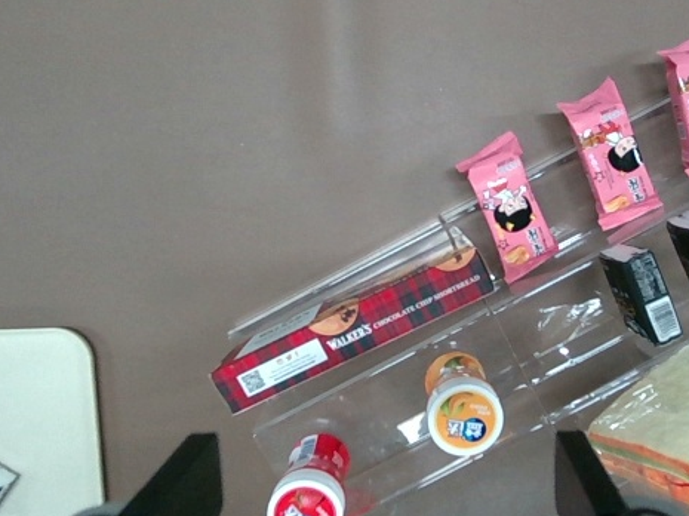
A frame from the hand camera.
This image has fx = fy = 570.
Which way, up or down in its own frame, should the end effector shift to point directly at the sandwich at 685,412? down
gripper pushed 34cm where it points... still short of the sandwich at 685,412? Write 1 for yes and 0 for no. 0
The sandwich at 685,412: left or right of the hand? right
